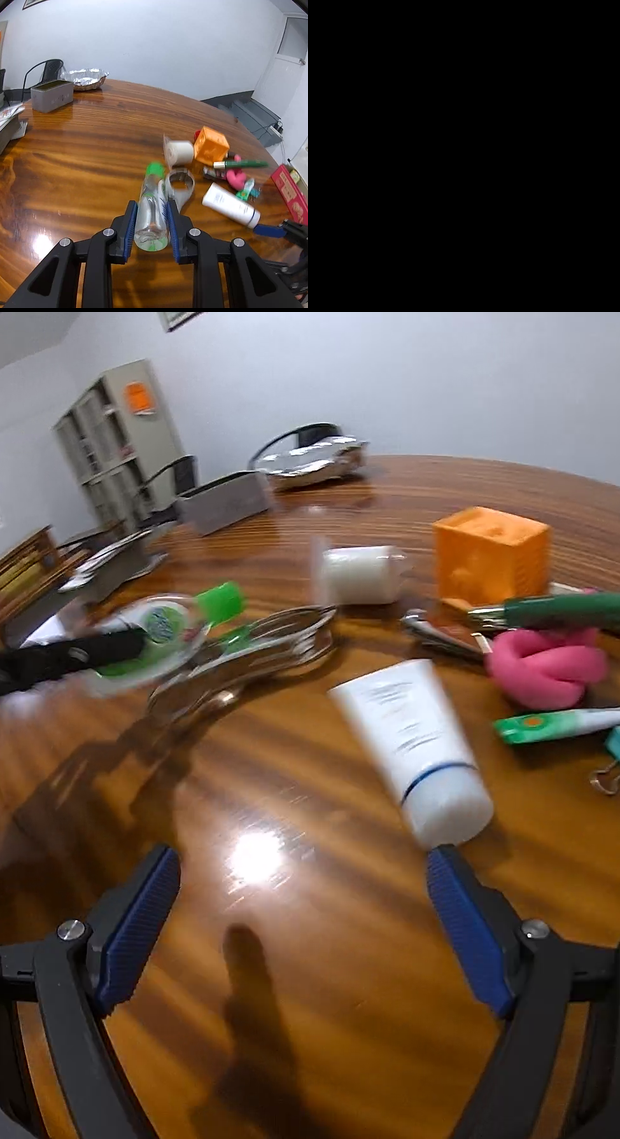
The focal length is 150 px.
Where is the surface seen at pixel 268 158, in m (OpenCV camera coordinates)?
(0.482, 0.005, 0.478)

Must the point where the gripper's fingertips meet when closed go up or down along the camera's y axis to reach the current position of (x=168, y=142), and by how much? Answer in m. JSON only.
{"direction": "up", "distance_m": 0.066}

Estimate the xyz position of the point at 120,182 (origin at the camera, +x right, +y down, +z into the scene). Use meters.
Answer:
(-0.045, 0.039, 0.191)

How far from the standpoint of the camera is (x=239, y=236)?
0.545ft

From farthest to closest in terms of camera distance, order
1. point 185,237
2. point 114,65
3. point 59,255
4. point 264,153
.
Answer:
point 114,65 > point 264,153 > point 185,237 > point 59,255

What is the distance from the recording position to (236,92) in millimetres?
1752

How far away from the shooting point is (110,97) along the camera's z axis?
1.415 ft

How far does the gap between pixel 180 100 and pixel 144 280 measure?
0.64 meters

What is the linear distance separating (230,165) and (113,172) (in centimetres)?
21.3

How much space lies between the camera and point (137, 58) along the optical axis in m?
1.51

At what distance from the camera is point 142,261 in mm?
118

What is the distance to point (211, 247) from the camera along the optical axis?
0.198ft

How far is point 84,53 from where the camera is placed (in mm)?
1388

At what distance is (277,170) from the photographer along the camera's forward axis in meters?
0.33

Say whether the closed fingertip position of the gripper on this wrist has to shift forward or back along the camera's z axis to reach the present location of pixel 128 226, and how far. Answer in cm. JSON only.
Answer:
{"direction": "back", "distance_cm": 4.6}

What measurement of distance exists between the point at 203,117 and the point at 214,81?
5.124ft

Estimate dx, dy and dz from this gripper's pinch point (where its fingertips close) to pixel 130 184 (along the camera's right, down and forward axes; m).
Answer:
(-0.030, -0.005, 0.067)

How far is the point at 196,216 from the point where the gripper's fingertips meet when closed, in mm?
88

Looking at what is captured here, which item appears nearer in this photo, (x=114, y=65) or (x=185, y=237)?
(x=185, y=237)

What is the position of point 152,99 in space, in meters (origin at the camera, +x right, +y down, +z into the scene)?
(-0.004, -0.202, 0.514)

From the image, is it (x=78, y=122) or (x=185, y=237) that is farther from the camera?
(x=78, y=122)

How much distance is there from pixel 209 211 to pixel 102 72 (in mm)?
590

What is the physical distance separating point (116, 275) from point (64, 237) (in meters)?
0.07

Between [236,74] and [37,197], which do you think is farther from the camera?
[236,74]

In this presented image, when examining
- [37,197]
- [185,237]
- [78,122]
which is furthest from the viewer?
[78,122]

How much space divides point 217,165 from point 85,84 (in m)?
0.45

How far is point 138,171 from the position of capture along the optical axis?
0.714 feet
